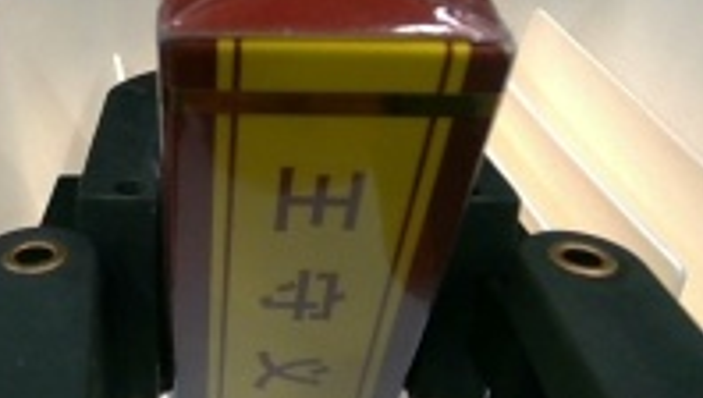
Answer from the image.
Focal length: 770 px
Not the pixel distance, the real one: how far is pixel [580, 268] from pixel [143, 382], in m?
about 0.045 m
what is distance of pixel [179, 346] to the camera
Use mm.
about 76 mm
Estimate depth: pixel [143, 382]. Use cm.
about 8.3 cm
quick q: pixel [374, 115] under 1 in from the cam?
no
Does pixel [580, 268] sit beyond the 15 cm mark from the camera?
no
